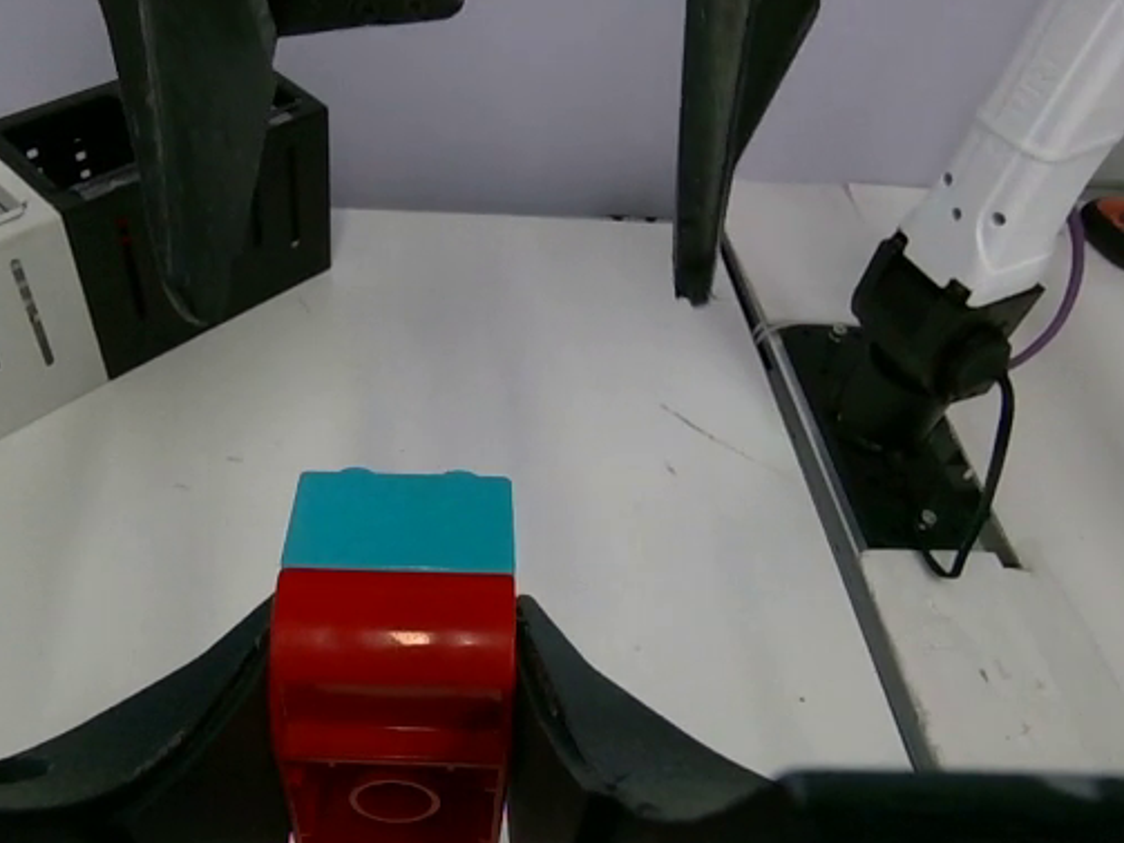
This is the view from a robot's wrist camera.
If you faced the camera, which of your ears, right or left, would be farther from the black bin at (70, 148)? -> left
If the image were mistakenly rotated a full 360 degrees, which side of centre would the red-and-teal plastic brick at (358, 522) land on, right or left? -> left
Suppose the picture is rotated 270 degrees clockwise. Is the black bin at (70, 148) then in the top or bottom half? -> bottom
